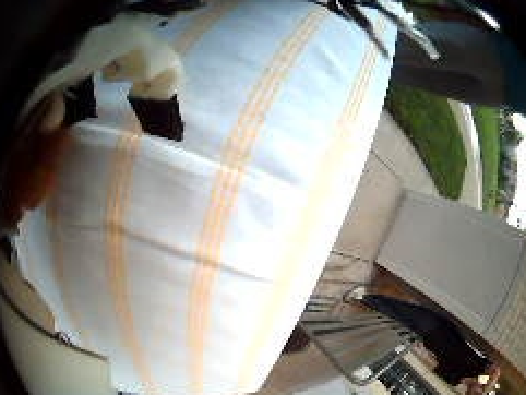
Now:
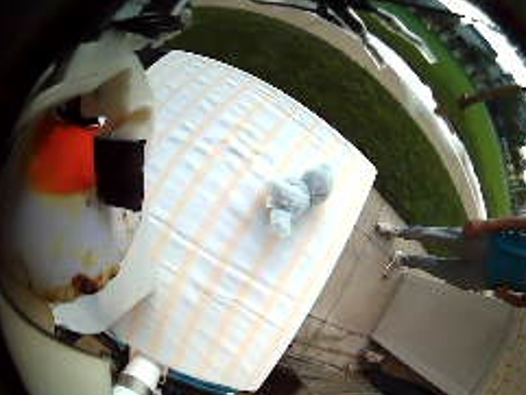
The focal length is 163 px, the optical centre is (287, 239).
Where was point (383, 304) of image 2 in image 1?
[384, 224]
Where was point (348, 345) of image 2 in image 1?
[352, 273]
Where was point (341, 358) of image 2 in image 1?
[347, 288]
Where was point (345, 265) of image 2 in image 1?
hidden
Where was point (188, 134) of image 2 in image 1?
out of view
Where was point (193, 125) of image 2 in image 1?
out of view
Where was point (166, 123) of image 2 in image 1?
out of view
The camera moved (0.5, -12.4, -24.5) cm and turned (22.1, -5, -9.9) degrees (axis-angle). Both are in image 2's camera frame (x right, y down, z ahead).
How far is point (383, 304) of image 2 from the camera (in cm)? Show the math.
Match in image 1: (384, 224)
Lens distortion: too large to triangulate
Depth by eye ≈ 144.9 cm
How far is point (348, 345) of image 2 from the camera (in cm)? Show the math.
Match in image 1: (352, 273)
Lens distortion: too large to triangulate
Depth by eye ≈ 136.5 cm
